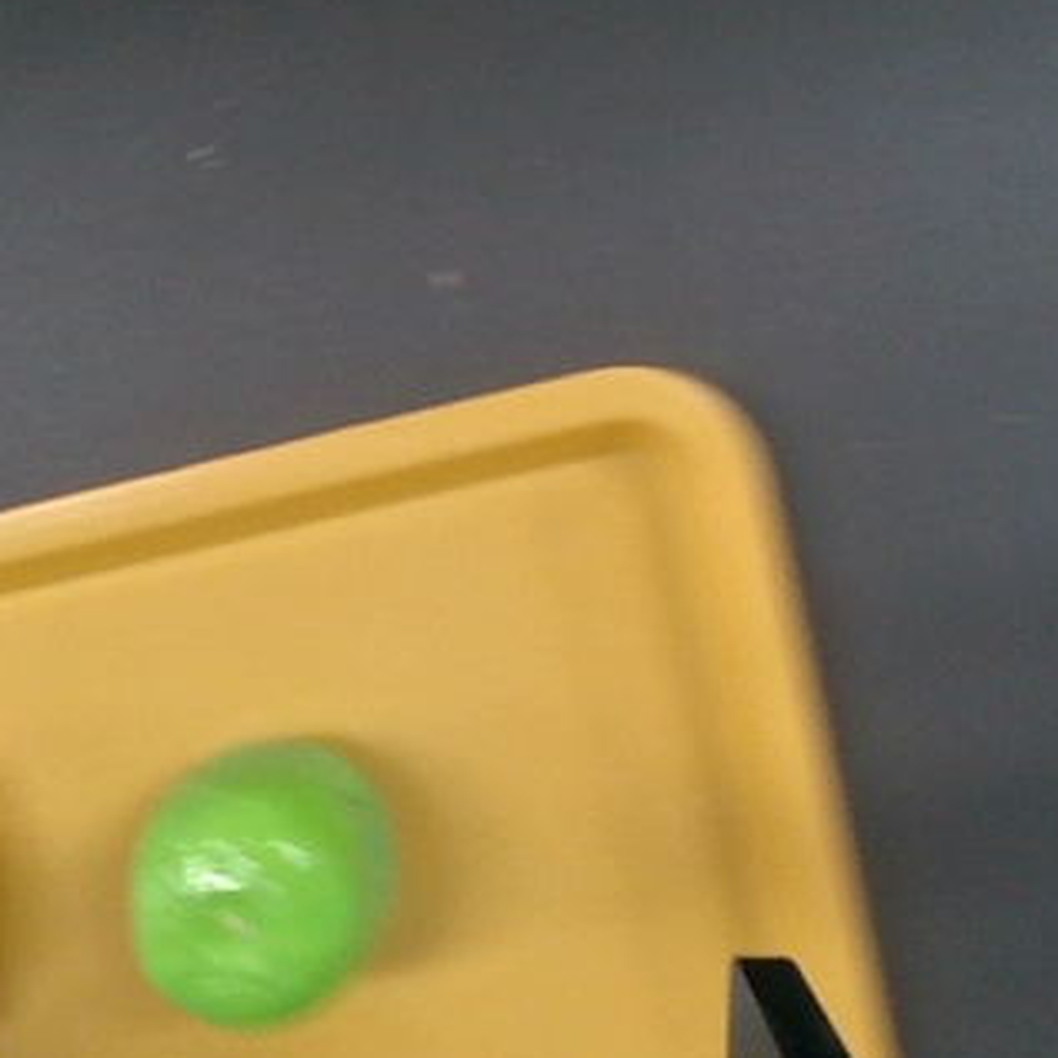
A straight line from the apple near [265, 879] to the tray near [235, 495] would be 0.105 metres long.
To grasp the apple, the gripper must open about 0.071 metres.
